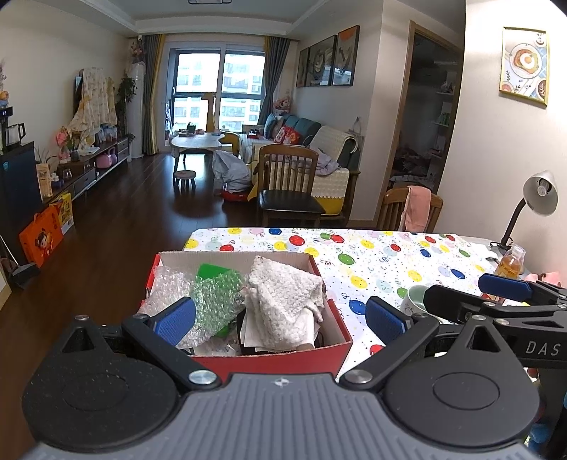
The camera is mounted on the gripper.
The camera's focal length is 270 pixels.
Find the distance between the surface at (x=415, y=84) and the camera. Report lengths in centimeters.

312

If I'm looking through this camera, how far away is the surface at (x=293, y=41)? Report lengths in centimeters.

371

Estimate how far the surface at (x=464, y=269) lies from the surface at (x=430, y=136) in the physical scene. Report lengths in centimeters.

317

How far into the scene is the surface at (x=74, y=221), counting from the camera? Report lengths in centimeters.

196

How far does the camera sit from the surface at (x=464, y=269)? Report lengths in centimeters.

68

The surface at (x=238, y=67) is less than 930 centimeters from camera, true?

Yes

